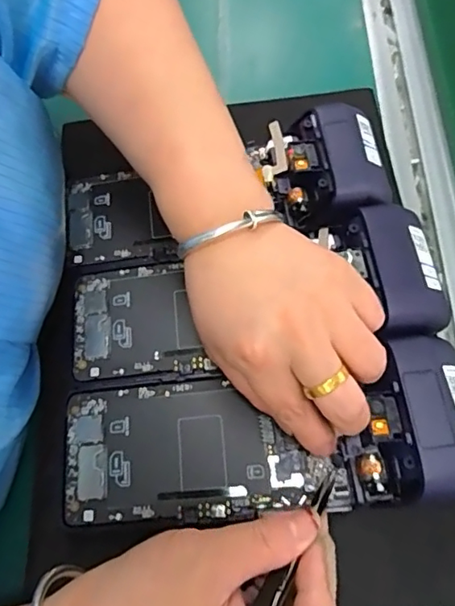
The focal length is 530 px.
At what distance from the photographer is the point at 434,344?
28.8cm

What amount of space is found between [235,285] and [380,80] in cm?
27.6

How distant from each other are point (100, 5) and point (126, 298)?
0.573 ft

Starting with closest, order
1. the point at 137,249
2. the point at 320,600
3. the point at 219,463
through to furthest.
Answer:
the point at 320,600, the point at 219,463, the point at 137,249

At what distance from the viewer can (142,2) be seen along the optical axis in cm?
28.5

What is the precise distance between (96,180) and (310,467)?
0.245 m

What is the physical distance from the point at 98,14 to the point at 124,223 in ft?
0.455

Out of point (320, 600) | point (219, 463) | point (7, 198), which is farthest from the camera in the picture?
point (219, 463)

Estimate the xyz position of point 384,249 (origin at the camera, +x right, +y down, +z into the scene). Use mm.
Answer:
(90, -31, 311)

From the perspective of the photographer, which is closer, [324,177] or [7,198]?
[7,198]

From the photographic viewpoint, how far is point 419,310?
30.0cm

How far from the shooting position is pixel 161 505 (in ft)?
0.987

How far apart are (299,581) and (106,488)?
0.120m

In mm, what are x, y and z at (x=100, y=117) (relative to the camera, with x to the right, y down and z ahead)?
(-75, -109, 303)

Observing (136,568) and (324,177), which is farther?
(324,177)

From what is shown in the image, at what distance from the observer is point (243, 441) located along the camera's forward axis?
0.311m

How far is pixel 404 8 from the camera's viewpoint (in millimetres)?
461

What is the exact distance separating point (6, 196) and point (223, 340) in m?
0.131

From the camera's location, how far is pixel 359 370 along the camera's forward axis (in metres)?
0.258

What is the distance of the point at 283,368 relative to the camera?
25.5 centimetres

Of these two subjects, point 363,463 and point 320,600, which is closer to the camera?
point 320,600

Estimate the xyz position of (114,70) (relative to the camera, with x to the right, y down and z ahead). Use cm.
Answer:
(-6.2, -12.7, 28.1)

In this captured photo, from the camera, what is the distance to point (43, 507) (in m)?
0.317
